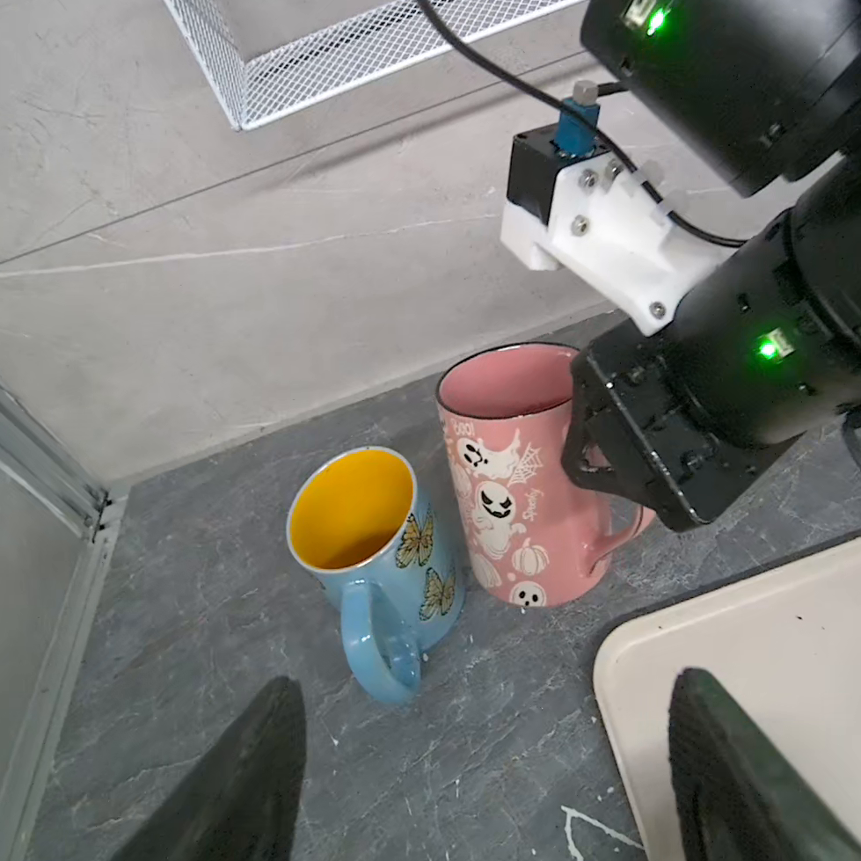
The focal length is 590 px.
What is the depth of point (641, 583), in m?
0.403
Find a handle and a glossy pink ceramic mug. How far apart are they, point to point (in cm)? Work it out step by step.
Handle: pixel (367, 637), depth ≈ 31.7 cm
Glossy pink ceramic mug: pixel (543, 542), depth ≈ 30.4 cm
Offset in the image plane ≈ 10.6 cm
Depth offset = 31.7 - 30.4 = 1.3 cm
Total distance = sqrt(offset in the image plane^2 + depth offset^2) = sqrt(10.6^2 + 1.3^2) = 10.7 cm
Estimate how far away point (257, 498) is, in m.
0.548
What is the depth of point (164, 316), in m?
0.544
